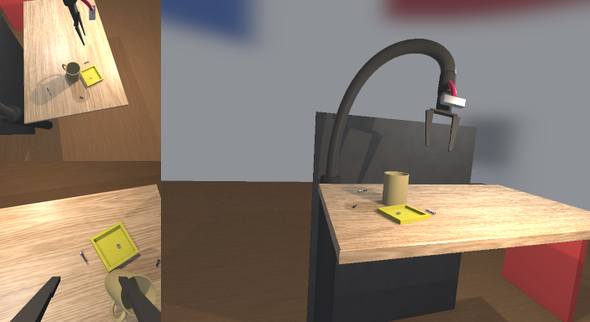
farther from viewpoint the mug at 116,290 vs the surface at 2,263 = the surface at 2,263
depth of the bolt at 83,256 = 0.312 m
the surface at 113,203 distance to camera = 0.345 m
